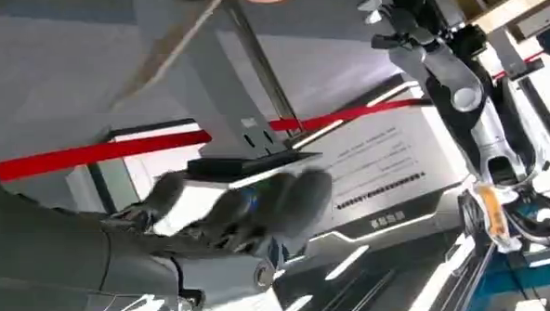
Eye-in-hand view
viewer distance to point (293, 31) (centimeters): 298
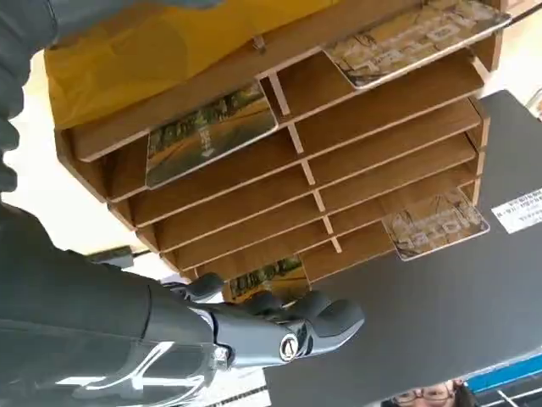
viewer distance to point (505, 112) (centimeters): 37
